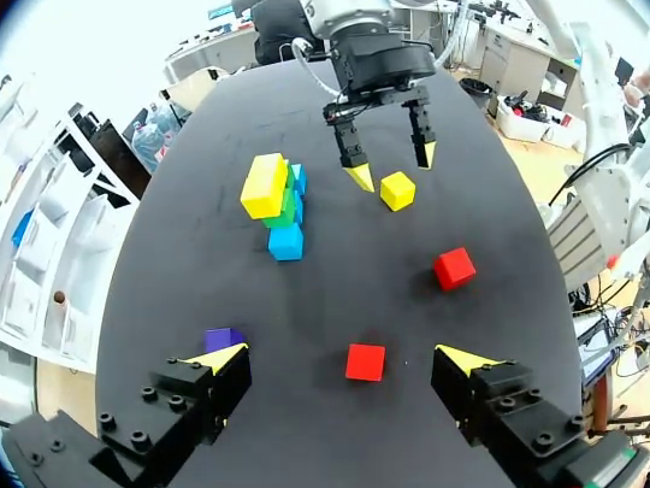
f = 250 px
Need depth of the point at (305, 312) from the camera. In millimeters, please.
253
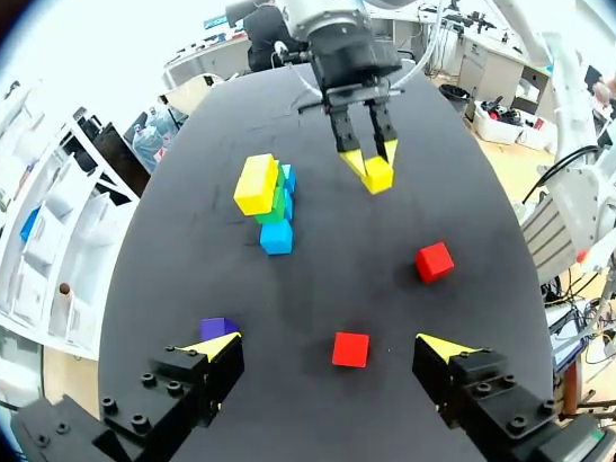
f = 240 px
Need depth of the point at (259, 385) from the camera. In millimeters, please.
207
